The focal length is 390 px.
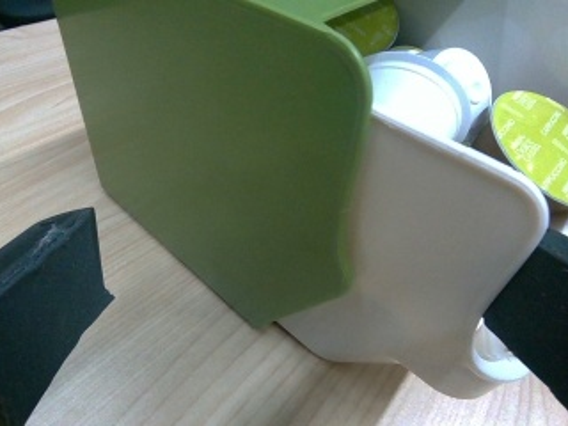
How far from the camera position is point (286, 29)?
8.0cm

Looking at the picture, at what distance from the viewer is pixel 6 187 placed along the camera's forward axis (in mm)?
203

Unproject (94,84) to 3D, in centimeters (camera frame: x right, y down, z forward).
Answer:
(-7.7, -5.2, 14.9)

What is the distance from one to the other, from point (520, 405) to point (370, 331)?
3.49 inches

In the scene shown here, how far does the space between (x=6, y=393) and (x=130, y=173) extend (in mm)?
125

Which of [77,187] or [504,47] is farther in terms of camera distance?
[77,187]

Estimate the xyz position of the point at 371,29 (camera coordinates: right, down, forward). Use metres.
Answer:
(0.040, -0.086, 0.183)

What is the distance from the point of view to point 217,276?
0.164m

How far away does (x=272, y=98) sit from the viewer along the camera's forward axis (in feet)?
0.302

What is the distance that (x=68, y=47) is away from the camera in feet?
0.487

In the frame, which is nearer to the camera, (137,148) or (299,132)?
(299,132)

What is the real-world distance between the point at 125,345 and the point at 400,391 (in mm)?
114

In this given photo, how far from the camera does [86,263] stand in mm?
79

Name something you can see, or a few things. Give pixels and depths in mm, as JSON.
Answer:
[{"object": "green sleeve", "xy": [210, 142], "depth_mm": 118}]

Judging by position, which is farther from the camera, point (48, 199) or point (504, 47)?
point (48, 199)

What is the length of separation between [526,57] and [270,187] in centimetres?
13.6

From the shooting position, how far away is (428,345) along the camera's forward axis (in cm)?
10.0

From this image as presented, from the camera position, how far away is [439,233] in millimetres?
79
